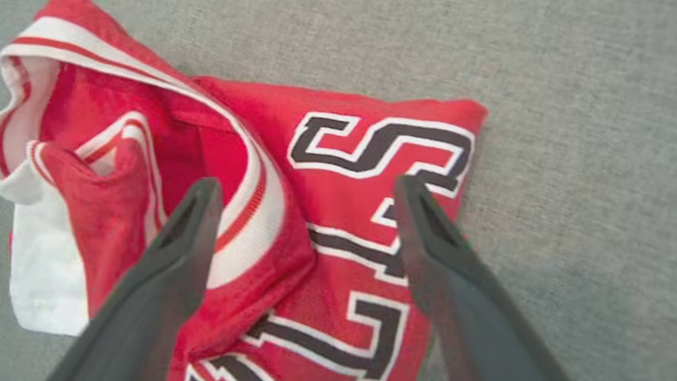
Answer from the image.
Estimate depth: the spot at (644, 91). Give it in cm. Round it. Answer: approx. 15cm
Estimate depth: the spot at (665, 82). Give it in cm. Round it. Answer: approx. 15cm
Estimate depth: the spot at (478, 172). Give it in cm. Round it. Answer: approx. 16cm
Estimate depth: the spot at (564, 226). Give it in cm. Round it. Answer: approx. 15cm
Estimate depth: the spot at (593, 189). Give it in cm. Round it. Answer: approx. 15cm
